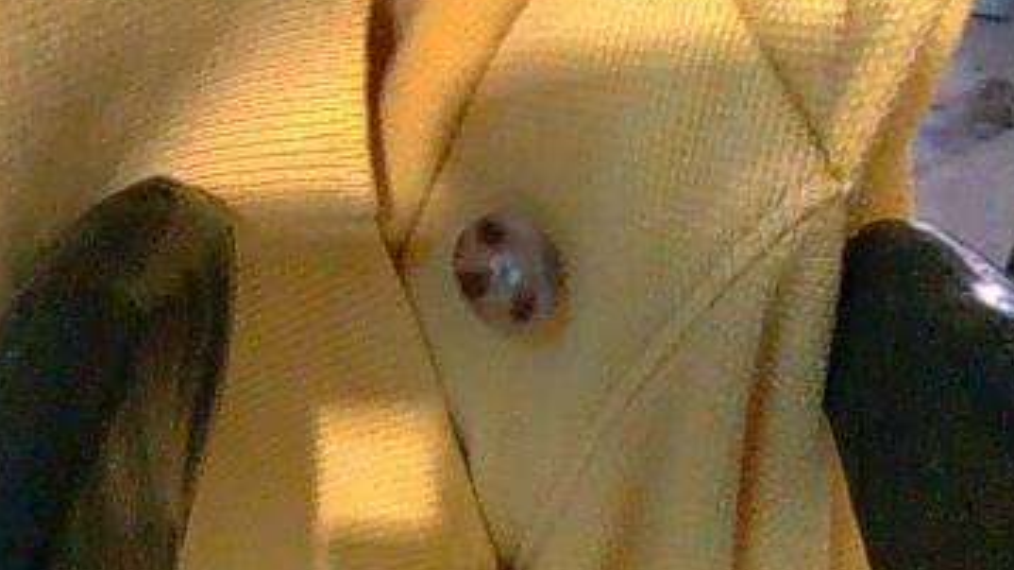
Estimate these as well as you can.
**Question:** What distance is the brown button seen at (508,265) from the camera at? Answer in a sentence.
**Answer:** The camera sees the brown button seen at (508,265) at a depth of 0.106 metres.

